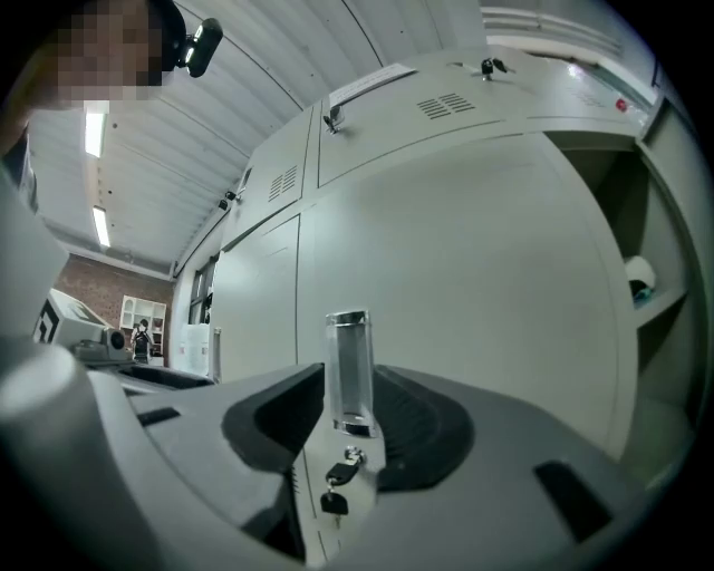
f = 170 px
the point at (389, 358) depth (cm): 12.1
distance to the point at (281, 364) minus distance to the point at (312, 393) (cm): 8.8
the point at (306, 145) distance to camera (cm): 27.5
